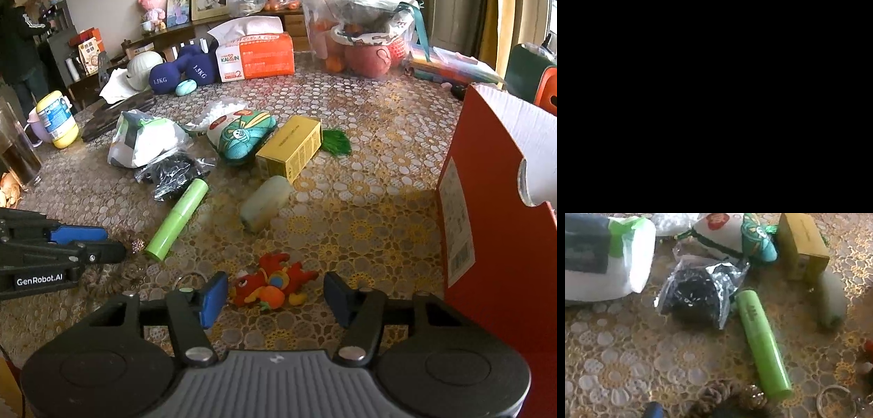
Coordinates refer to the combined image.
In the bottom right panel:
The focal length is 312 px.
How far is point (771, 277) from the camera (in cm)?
25.6
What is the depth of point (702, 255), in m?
0.249
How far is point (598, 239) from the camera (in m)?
0.196
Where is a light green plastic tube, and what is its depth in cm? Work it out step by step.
Position in the image: (763, 343)
Endpoints: (750, 350), (775, 341)
Size in pixels = sqrt((775 - 750)^2 + (350 - 341)^2) = 27 px
True size: about 1.7 cm
Distance = focal length * true size / size in pixels = 312 * 1.7 / 27 = 19.6 cm
